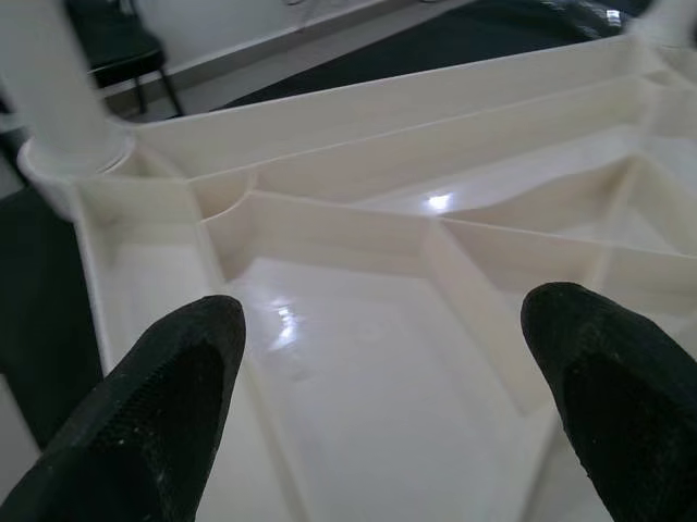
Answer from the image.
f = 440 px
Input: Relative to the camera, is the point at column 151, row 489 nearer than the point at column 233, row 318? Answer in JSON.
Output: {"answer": true}
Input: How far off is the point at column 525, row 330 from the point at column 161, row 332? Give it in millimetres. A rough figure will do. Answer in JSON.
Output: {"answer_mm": 81}
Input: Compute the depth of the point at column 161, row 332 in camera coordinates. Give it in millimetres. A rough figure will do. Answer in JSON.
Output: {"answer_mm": 77}
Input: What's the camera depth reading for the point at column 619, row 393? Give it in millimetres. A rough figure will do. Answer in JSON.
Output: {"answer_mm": 68}
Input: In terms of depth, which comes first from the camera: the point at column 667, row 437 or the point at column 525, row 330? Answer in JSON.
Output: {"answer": "point at column 667, row 437"}
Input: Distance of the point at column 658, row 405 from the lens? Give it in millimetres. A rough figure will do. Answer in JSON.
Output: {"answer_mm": 61}
